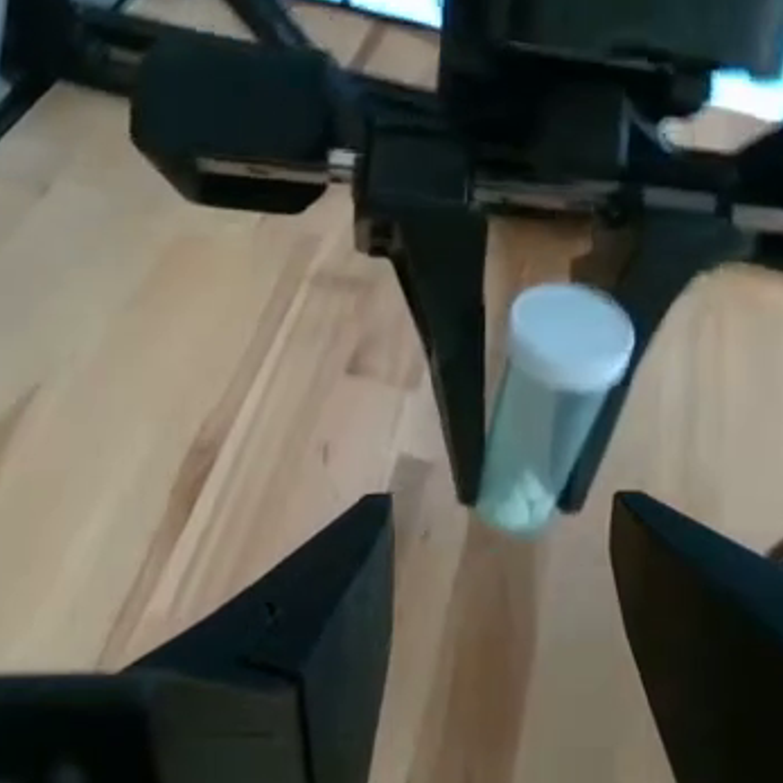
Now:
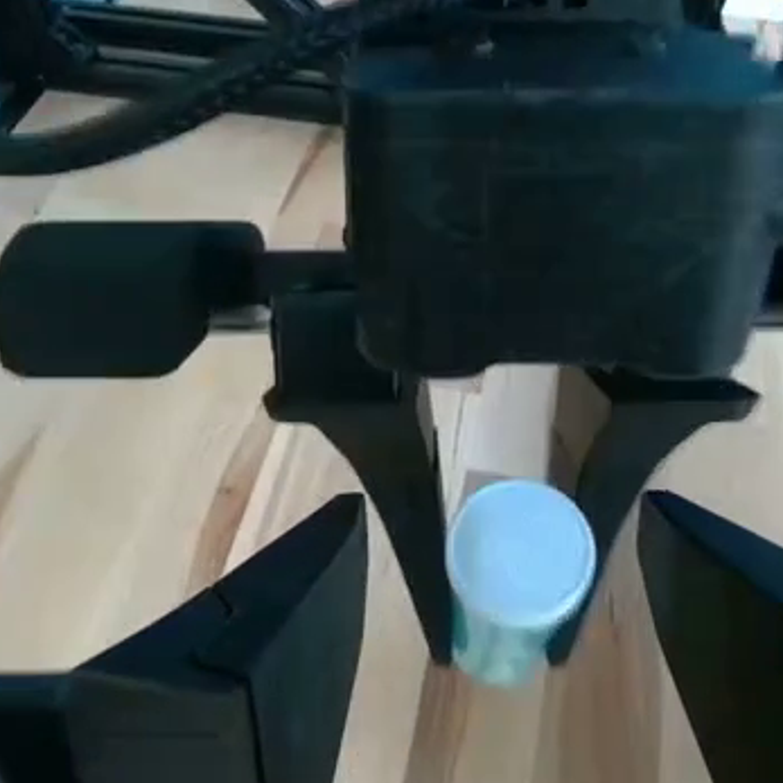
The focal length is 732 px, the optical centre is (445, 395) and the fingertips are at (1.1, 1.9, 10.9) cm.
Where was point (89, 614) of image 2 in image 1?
[63, 564]
